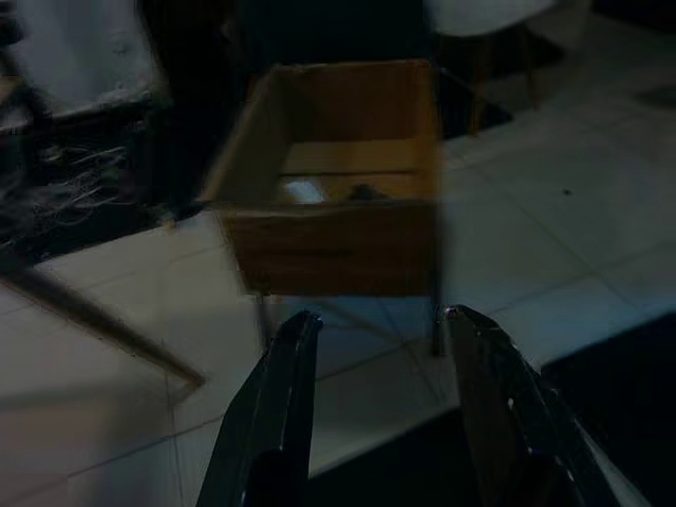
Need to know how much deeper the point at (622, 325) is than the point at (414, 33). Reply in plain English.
Taking the point at (414, 33) as the reference, the point at (622, 325) is farther away by 166 mm.
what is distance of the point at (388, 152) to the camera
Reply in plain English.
Relative to the camera, the point at (388, 152) sits at a depth of 870 mm.
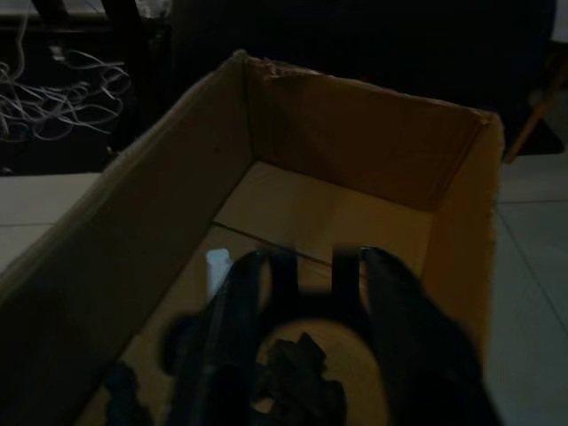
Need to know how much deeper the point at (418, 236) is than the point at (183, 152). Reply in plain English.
Taking the point at (183, 152) as the reference, the point at (418, 236) is farther away by 85 mm.
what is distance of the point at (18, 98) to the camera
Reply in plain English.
Relative to the camera, the point at (18, 98) sits at a depth of 1242 mm.
